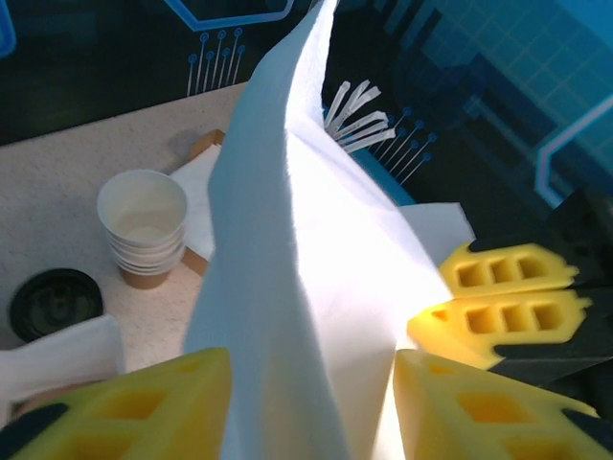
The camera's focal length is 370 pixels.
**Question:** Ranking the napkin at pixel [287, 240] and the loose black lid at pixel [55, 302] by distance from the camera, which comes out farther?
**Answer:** loose black lid

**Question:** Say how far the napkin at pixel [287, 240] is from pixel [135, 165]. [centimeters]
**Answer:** 59.3

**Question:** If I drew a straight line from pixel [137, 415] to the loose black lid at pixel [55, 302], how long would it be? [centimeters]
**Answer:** 44.5

